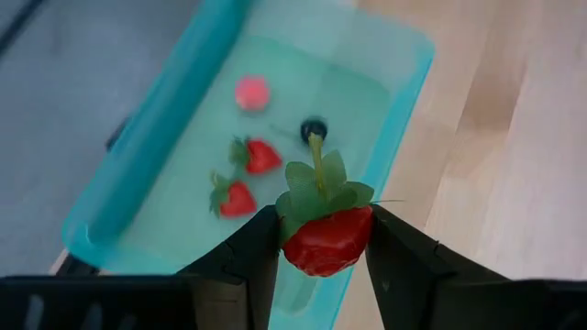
If the green-topped strawberry located at (325,212) were perfectly sharp in this shot, would any blur on the pink berry come from it being behind the focus or in front of the focus? behind the focus
Using a camera frame where z increases straight out from the lens, is the z value of the green-topped strawberry located at (325,212) smaller than that of the pink berry? yes
If objects were handed over in order from the top of the image to the bottom, which of the pink berry or the red strawberry located at (325,247) would be handed over first? the pink berry
If you index the photo as a matrix with rows counted from the top, does the pink berry sit in a later row than the red strawberry located at (325,247)? no
